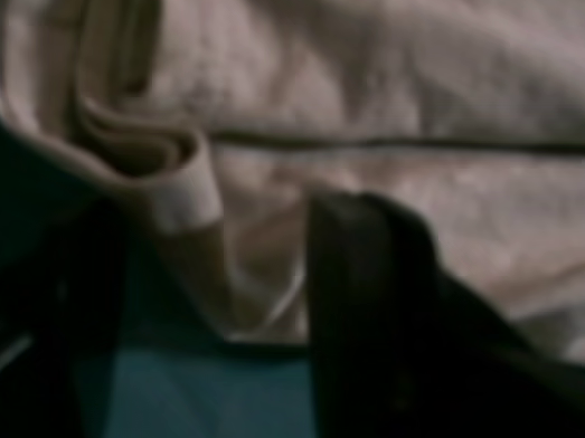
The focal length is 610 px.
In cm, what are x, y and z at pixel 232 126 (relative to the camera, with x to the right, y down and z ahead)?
(-1.3, -1.9, 12.8)

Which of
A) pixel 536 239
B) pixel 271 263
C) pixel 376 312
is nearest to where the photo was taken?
pixel 376 312

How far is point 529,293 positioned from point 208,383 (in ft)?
0.26

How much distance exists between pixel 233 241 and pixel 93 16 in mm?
55

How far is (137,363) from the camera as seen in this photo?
132 millimetres

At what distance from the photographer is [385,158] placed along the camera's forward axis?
0.468 feet

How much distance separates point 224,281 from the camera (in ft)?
0.40

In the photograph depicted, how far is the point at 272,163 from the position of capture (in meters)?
0.13

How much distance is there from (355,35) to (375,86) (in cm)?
1.1

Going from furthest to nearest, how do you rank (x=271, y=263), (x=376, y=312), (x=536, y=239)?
1. (x=536, y=239)
2. (x=271, y=263)
3. (x=376, y=312)

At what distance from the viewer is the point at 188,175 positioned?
0.11 metres

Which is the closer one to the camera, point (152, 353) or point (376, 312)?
point (376, 312)

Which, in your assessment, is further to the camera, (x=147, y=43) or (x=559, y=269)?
(x=559, y=269)

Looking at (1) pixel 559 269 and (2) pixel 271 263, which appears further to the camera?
(1) pixel 559 269

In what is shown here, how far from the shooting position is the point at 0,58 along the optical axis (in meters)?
0.12

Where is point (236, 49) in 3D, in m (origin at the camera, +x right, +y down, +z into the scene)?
(-0.012, -0.034, 0.129)

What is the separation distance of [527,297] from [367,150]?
5.3 centimetres

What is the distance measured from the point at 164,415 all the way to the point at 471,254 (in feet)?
0.27

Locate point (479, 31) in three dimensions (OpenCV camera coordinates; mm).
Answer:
(40, -40, 141)

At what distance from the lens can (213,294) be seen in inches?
4.86

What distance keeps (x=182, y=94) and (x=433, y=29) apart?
55 millimetres

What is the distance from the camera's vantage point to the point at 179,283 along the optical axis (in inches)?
4.88

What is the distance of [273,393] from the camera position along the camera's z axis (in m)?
0.14
